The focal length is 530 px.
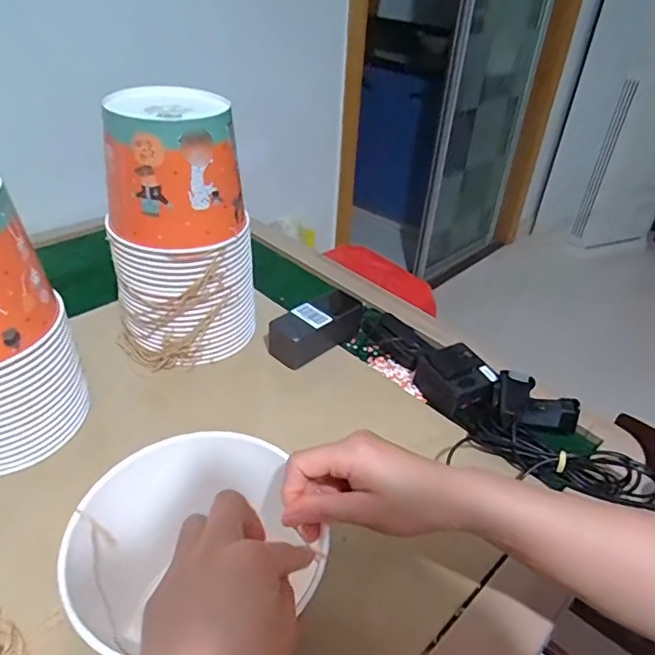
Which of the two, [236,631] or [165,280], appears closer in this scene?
[236,631]

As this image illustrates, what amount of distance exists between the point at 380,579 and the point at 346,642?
56 millimetres

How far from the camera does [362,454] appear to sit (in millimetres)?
332

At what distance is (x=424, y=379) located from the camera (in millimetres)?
652

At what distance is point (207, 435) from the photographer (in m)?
0.399

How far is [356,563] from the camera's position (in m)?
0.464

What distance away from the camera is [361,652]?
43.5cm

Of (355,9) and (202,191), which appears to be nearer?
(202,191)

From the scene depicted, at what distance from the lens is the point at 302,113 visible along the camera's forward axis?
1556 mm

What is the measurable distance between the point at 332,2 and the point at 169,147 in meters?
0.971

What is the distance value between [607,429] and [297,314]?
0.392 metres

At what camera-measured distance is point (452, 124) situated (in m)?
2.223

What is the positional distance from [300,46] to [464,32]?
86.8cm

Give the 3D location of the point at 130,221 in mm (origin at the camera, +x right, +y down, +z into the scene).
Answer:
(-208, -113, 557)

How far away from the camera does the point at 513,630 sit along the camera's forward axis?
435mm

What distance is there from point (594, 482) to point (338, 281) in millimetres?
456

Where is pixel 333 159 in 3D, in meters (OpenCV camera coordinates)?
(0.020, -0.527, 1.649)

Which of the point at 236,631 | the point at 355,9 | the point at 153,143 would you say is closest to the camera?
the point at 236,631

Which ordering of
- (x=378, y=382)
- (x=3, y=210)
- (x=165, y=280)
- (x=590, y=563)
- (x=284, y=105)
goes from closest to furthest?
(x=590, y=563)
(x=3, y=210)
(x=165, y=280)
(x=378, y=382)
(x=284, y=105)

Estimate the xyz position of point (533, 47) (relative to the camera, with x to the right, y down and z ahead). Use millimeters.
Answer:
(841, -1143, 2154)

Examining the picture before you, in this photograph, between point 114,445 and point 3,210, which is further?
point 114,445

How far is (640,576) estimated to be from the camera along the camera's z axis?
13.47 inches

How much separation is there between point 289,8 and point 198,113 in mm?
927
